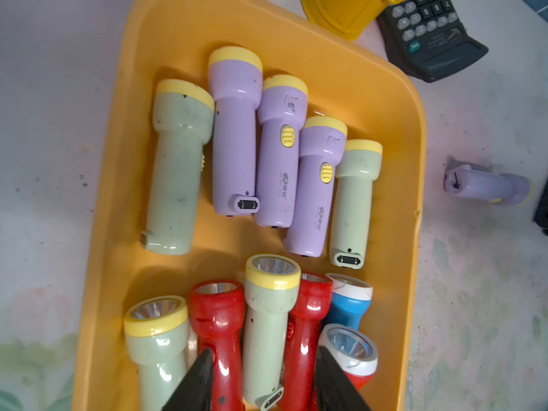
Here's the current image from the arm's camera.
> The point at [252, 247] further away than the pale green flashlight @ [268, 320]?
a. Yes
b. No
a.
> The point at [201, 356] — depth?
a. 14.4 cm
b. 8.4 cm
b.
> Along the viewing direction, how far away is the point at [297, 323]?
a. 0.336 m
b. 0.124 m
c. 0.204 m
c.
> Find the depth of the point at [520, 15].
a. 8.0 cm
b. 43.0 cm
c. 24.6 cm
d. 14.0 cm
b.
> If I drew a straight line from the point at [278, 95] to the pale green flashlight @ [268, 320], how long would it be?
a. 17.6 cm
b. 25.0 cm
a.
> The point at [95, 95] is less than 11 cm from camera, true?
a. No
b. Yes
a.
